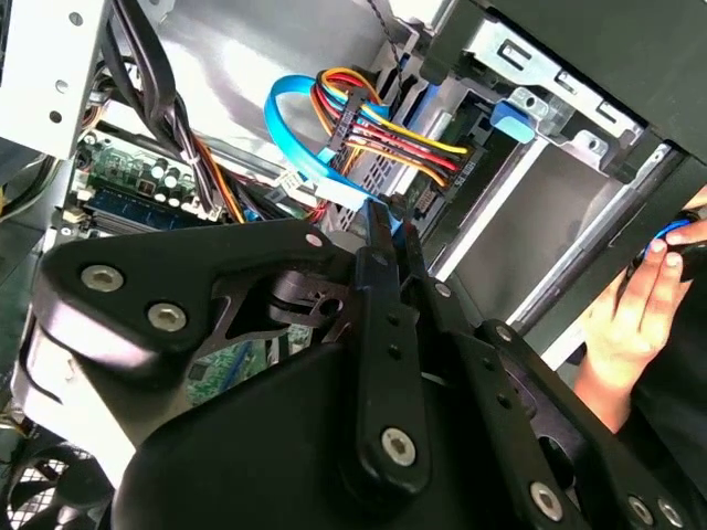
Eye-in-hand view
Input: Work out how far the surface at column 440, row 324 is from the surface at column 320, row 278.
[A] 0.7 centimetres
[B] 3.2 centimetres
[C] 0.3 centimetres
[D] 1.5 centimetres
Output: B
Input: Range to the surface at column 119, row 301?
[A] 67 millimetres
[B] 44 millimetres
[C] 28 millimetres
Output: A
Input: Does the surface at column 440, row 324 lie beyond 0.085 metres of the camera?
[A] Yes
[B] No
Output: A
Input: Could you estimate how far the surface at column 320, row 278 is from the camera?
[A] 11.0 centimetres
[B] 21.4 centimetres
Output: A
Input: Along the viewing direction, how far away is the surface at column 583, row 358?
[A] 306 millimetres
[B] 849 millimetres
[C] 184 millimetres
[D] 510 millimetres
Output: D
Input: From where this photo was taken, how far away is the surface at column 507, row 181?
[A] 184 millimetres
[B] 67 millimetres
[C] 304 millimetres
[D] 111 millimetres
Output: A
